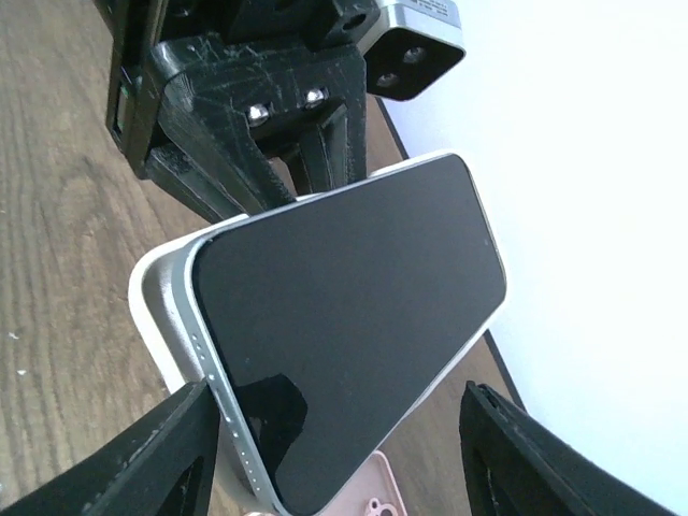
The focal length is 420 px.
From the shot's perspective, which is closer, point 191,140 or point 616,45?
point 191,140

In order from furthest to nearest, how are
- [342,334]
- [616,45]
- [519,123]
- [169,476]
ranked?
[519,123]
[616,45]
[342,334]
[169,476]

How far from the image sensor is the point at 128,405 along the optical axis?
0.307 meters

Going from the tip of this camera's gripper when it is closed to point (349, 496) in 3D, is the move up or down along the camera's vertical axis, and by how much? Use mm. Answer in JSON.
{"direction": "down", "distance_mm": 173}

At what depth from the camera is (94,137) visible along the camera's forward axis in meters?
0.381

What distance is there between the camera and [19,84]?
0.365 metres

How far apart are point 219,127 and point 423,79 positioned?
0.114 metres

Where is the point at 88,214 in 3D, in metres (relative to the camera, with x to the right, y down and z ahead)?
(-0.213, -0.037, 0.350)

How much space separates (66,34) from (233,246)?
1.503 feet

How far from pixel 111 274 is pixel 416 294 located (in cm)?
29.2

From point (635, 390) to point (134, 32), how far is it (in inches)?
22.02

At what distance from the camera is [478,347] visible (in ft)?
1.781

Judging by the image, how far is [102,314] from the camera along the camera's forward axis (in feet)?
1.061

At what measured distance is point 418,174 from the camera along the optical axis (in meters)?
0.156

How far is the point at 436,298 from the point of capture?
0.148 m

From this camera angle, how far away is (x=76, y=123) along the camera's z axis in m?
0.378

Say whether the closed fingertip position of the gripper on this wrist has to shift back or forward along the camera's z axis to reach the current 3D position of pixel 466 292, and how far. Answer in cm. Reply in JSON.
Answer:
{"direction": "forward", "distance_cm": 6.8}

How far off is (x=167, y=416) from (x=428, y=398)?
430 millimetres

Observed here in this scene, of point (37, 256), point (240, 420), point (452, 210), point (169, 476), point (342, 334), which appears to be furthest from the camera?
point (37, 256)

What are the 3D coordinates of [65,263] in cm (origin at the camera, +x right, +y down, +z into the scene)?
(-21.6, 0.5, 32.4)

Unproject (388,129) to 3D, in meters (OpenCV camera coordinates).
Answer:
(0.072, -0.197, 0.643)

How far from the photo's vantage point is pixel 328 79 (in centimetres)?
13.1

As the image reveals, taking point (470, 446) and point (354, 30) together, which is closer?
point (470, 446)

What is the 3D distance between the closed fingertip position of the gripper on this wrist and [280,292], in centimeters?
3.1

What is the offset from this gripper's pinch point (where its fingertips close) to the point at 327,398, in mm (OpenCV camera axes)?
(-5, 1, 10)

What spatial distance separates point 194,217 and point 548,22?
1.498 feet

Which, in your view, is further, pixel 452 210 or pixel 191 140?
pixel 452 210
